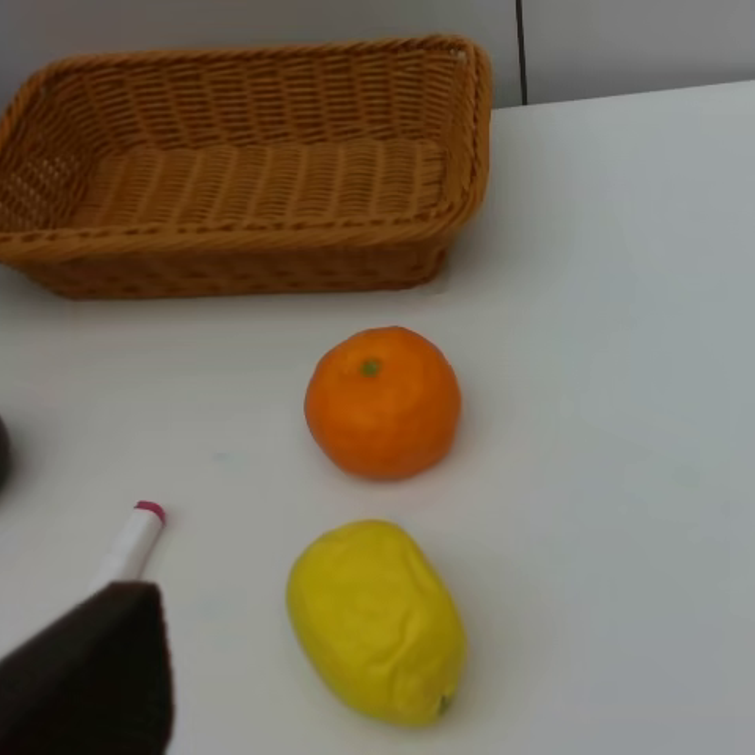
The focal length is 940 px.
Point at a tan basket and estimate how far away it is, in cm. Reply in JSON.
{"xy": [312, 165], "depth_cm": 63.0}
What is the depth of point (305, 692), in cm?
38.4
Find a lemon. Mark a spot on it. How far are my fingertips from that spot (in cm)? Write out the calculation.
Where the fingertips would meet: pixel (531, 627), depth ≈ 12.0 cm
Lemon: pixel (375, 617), depth ≈ 34.6 cm
Ahead = object depth - fingertip depth = 34.6 - 12.0 = 22.6 cm
Right of the fingertips ≈ -4.8 cm
Down from the fingertips ≈ 5.4 cm
Total distance = √(ahead² + right² + down²) = √(22.6² + (-4.8)² + 5.4²) = 23.7 cm
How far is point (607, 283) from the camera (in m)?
0.536
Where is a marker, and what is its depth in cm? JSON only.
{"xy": [123, 565], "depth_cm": 42.2}
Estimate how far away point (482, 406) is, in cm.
48.1
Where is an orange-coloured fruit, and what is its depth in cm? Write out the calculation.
Pixel: (381, 409)
Edges: (315, 439), (451, 371)
Size in pixels = √((451 - 315)² + (439 - 371)²) = 152 px
Real size ≈ 6.9 cm
Depth = focal length · real size / size in pixels = 940 · 6.9 / 152 = 42.7 cm
